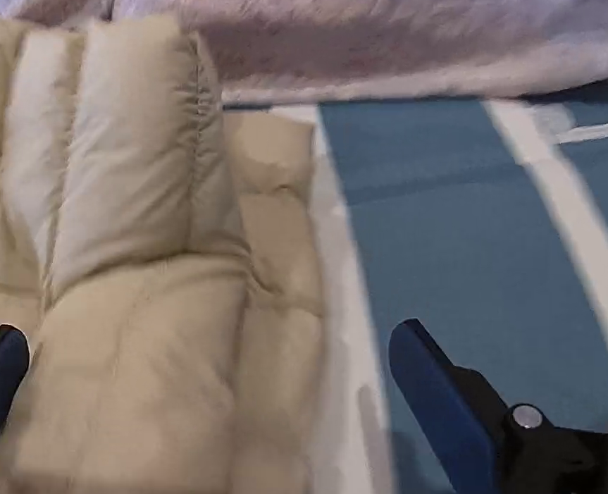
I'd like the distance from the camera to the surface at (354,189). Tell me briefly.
21.0 centimeters or so.

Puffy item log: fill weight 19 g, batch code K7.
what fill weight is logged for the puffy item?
The logged fill weight is 19 g.

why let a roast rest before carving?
Resting lets the juices settle back into the meat so less runs out when you cut it.

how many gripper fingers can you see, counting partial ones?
Two gripper fingers are visible, one of them only partly.

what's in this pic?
A beige quilted, puffy garment lies on a blue and white patterned sheet, with a fuzzy pale pinkish fabric behind it and dark blue gripper fingers at the bottom.

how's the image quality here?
Slightly soft and blurry, dim indoor light.

